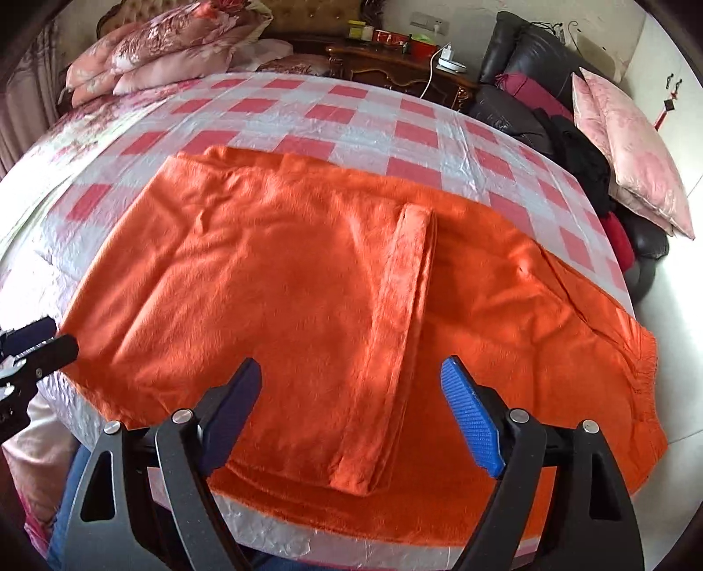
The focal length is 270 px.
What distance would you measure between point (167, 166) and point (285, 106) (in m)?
0.181

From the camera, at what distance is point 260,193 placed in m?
0.181

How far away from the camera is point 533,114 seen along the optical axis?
1.839 feet

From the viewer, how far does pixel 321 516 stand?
97 millimetres

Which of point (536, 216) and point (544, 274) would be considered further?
point (536, 216)

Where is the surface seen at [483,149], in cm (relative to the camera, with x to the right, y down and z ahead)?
(18.3, -19.8, 31.2)

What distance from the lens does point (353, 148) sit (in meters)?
0.249

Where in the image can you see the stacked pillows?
(167, 53)

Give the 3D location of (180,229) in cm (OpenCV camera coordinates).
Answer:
(-12.5, -4.5, 16.4)

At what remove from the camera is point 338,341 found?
0.467 ft

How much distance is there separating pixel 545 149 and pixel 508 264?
588 millimetres

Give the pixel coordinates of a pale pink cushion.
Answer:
(633, 145)

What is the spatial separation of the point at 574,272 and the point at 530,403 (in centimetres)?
14.5

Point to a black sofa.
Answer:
[519,57]

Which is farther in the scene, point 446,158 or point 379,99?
point 379,99

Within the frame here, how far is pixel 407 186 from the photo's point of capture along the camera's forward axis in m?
0.188

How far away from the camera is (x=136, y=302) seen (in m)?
0.134

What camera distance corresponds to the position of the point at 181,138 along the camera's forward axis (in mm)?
233

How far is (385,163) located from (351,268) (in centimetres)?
13.9
